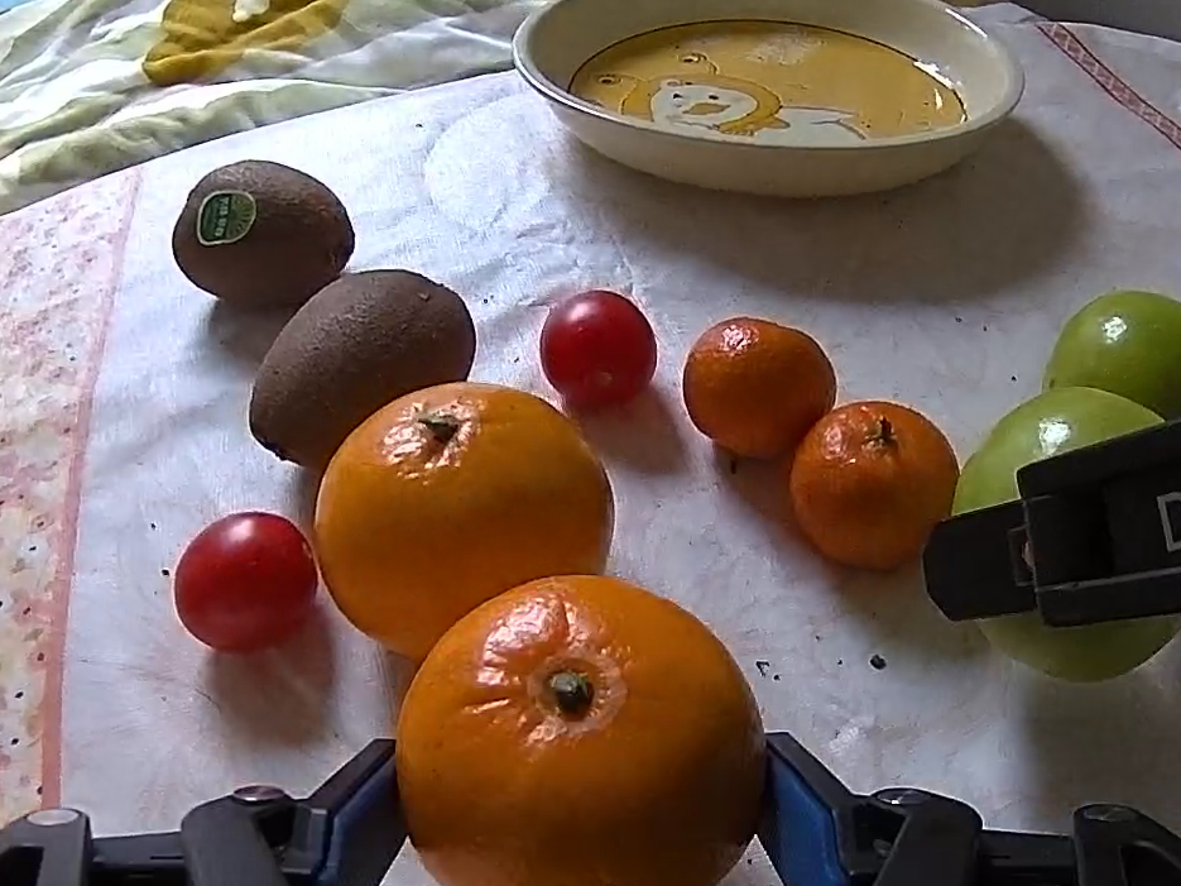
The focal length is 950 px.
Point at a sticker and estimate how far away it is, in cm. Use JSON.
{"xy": [229, 216], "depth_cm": 26.5}
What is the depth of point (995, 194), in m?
0.308
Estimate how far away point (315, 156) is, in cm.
35.6
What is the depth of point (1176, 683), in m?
0.184
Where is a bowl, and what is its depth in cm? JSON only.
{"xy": [783, 103], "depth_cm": 34.3}
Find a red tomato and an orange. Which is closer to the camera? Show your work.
Red tomato: at (250, 570), depth ≈ 19.6 cm
Orange: at (580, 747), depth ≈ 12.1 cm
Comparison: 12.1 < 19.6
Closer to the camera: orange
